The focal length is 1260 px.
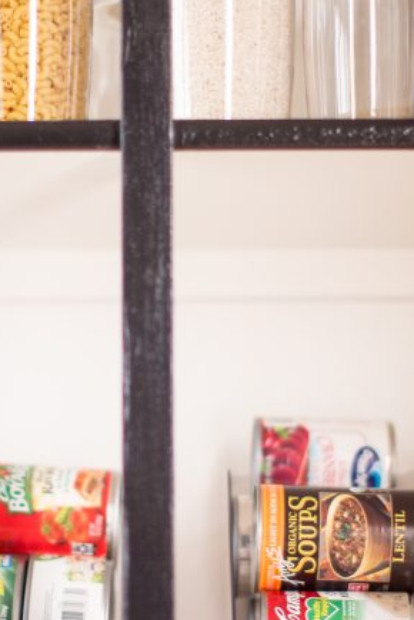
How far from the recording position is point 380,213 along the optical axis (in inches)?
43.9

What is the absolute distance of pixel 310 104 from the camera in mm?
1055

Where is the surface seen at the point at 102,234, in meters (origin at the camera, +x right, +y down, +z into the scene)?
(-0.10, -0.07, 1.17)

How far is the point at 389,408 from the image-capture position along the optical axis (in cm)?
126

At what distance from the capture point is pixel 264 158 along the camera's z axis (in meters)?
0.92

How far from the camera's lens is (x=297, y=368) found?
1.26 meters

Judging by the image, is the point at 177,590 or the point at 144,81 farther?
the point at 177,590

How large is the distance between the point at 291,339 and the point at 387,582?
32 cm

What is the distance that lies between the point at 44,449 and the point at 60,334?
12 centimetres

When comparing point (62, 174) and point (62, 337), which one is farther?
point (62, 337)

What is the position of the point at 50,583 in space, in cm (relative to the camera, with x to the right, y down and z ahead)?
(-13, 23, 103)

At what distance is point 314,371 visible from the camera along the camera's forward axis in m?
1.26

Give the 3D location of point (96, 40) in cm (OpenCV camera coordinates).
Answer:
(-10, -23, 109)

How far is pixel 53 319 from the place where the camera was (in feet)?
4.11

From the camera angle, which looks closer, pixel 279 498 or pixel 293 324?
pixel 279 498

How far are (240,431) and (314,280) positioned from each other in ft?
0.55

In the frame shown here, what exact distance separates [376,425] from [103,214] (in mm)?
308

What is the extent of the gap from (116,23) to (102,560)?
46cm

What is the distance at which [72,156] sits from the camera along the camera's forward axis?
35.7 inches

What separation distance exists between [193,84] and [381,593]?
0.43 metres

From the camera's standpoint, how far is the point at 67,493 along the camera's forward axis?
3.51ft
